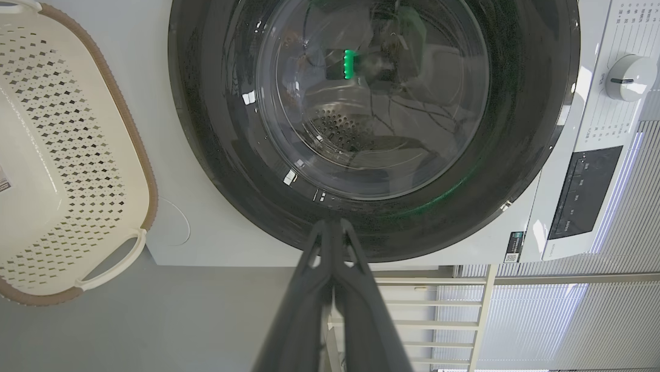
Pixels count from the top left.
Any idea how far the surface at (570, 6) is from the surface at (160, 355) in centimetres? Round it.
84
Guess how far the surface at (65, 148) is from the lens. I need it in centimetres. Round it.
40
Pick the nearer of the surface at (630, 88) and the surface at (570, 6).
surface at (570, 6)
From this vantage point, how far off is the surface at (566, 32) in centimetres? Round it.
27
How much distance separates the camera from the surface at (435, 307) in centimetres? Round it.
161
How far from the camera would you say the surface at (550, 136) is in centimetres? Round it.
31
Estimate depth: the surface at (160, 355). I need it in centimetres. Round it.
60
